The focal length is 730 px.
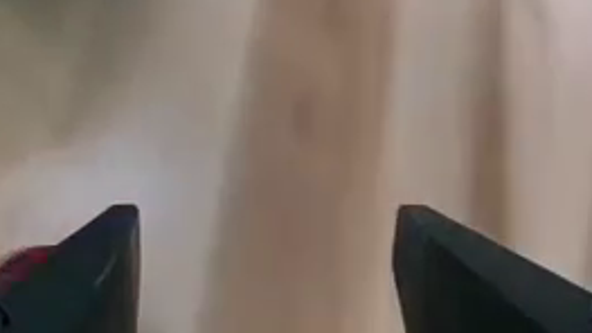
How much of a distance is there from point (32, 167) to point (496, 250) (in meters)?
0.107

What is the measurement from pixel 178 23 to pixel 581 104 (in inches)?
5.61

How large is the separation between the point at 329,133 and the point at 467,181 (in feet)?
0.149

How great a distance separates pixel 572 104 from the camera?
0.252 metres

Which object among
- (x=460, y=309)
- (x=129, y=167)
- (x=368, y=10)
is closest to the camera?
(x=460, y=309)

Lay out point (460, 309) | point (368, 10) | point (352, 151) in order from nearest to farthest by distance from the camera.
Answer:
point (460, 309), point (352, 151), point (368, 10)

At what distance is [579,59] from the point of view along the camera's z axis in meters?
0.262

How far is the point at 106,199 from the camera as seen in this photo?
6.52 inches

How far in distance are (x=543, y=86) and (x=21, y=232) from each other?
17.4cm

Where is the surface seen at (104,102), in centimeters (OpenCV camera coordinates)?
(-4.7, -1.6, 17.3)

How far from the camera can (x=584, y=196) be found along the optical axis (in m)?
0.239

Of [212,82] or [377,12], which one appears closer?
[212,82]

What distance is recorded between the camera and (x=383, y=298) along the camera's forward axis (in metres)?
0.191

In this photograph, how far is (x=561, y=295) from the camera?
81 millimetres

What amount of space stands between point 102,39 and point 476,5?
0.428ft

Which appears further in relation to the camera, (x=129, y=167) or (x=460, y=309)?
(x=129, y=167)

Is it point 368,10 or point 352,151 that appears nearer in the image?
point 352,151

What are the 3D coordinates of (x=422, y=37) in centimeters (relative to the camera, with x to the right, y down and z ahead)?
(3.9, -4.1, 23.1)

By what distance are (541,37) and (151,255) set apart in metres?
0.161

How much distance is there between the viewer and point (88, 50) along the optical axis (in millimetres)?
176

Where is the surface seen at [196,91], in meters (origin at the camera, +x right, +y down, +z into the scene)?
(-0.026, -0.020, 0.187)

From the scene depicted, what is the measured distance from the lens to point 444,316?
0.304 ft

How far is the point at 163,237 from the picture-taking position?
0.554 ft
